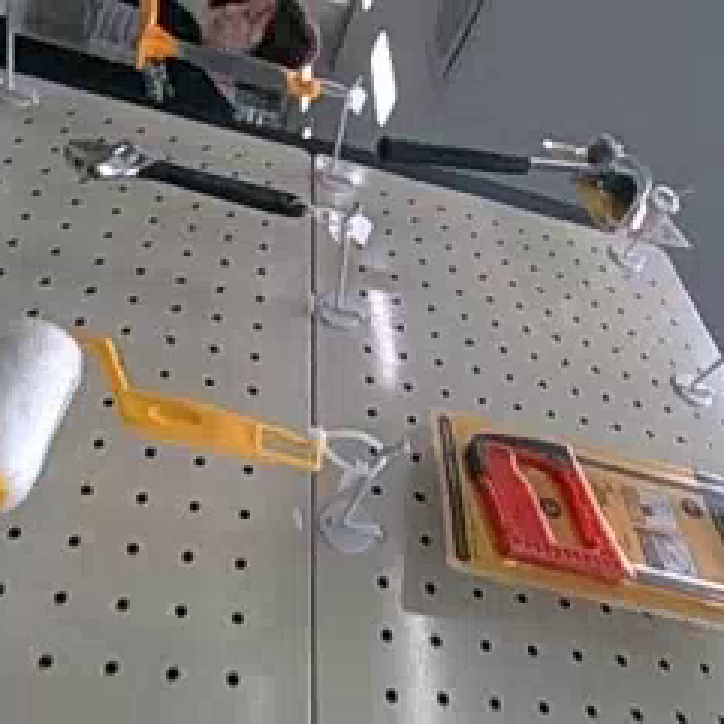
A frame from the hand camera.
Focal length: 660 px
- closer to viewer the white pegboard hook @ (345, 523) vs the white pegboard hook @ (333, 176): the white pegboard hook @ (345, 523)
